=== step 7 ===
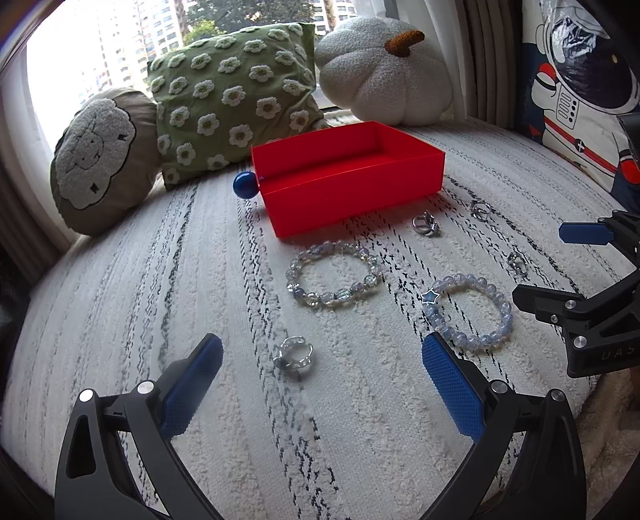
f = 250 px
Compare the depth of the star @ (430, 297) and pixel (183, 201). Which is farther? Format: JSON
{"estimate": "pixel (183, 201)"}
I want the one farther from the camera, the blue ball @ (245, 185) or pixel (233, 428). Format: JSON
{"estimate": "blue ball @ (245, 185)"}
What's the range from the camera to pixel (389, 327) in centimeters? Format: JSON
{"estimate_cm": 16.0}
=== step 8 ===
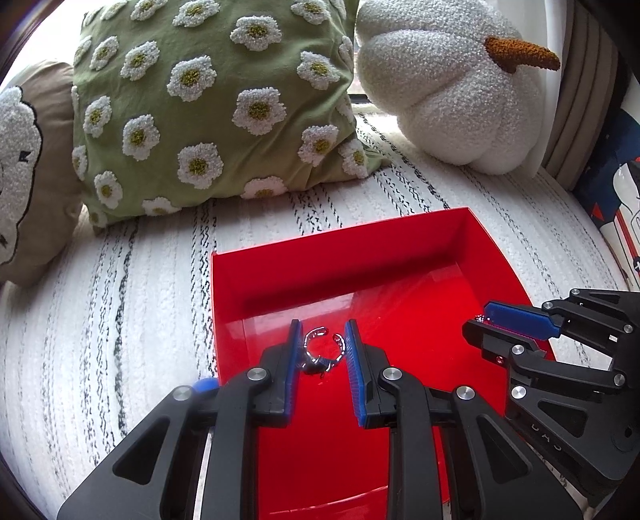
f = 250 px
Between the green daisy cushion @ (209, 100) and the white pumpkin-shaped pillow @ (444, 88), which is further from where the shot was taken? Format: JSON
{"estimate": "white pumpkin-shaped pillow"}
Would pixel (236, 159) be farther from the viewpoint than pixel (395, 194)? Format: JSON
{"estimate": false}
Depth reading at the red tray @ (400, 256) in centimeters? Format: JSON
{"estimate_cm": 19.7}
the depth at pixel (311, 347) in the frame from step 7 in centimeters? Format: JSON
{"estimate_cm": 15.6}
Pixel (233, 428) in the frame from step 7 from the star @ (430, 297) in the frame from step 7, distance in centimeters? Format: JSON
{"estimate_cm": 16.2}
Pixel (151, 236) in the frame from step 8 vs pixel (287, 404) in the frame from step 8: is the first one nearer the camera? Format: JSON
{"estimate": false}
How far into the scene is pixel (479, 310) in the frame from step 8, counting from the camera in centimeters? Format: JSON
{"estimate_cm": 18.2}
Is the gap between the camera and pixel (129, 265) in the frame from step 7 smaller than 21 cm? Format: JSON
{"estimate": false}
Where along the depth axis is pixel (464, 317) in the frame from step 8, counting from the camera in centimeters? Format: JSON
{"estimate_cm": 17.9}
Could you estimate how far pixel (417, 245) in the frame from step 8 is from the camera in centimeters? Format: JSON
{"estimate_cm": 19.4}
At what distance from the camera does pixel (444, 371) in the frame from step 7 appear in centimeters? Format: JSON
{"estimate_cm": 8.5}
